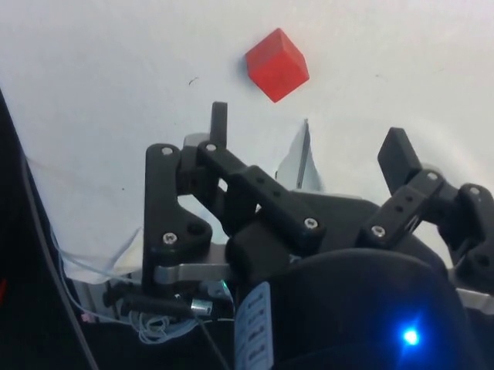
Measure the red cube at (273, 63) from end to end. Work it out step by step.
Real size ≈ 6.6 cm
Opposite edges: (258, 44), (294, 88)
Apparent size = √((294 − 258)² + (88 − 44)²) = 57 px
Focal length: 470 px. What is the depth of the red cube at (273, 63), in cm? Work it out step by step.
Depth = focal length × real size / apparent size = 470 × 6.6 / 57 = 54.4 cm
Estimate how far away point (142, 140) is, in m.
0.630
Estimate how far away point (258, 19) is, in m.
0.521
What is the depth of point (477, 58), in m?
0.567
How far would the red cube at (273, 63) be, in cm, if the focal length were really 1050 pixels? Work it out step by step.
Depth = focal length × real size / apparent size = 1050 × 6.6 / 57 = 121.6 cm
